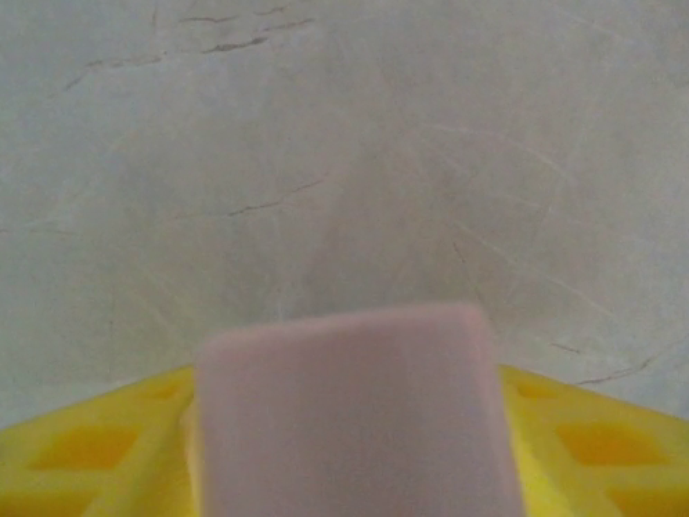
Q1. Estimate the distance from the fingertips to the stapler located at (349, 408). Reply in plain English.
A1. 4 mm from the fingertips.

